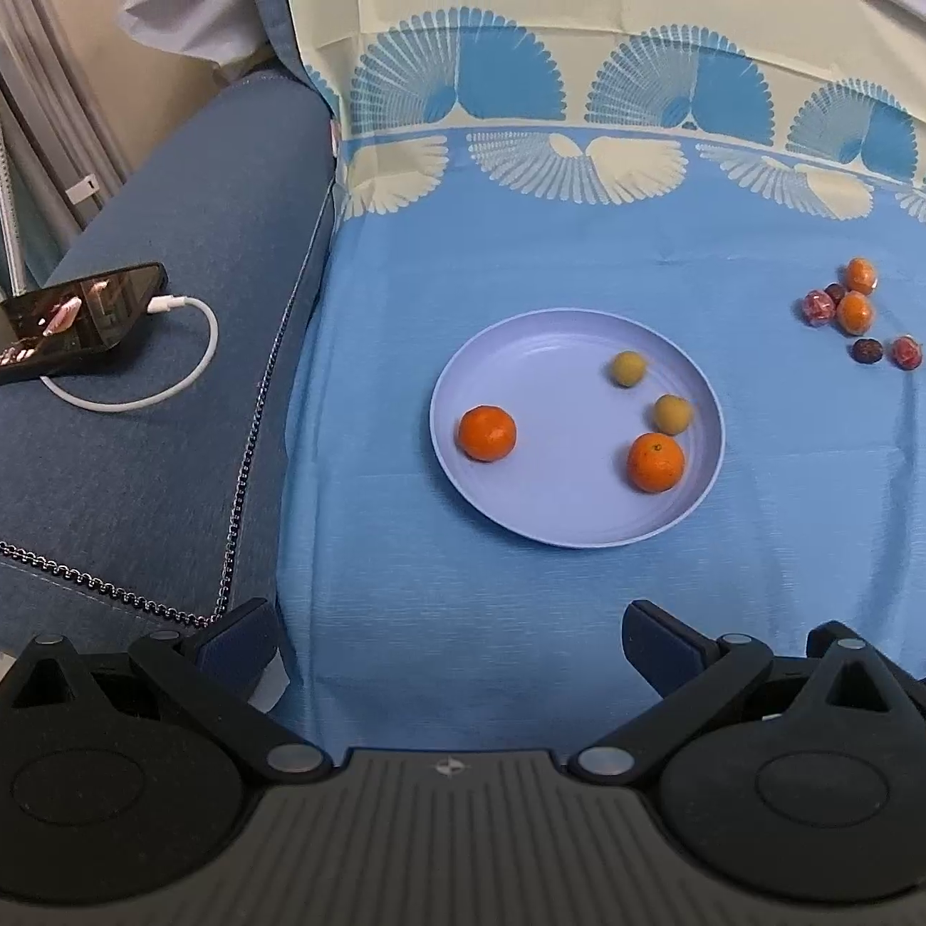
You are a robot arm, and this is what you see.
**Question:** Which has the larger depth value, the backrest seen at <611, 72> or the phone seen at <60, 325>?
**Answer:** The backrest is deeper.

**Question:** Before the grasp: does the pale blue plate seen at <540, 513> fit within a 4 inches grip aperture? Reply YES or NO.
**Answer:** NO.

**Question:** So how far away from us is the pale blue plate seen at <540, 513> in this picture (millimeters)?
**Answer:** Its depth is about 330 millimeters.

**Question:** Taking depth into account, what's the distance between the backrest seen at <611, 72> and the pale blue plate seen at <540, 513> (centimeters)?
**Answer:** ~56.7 centimeters

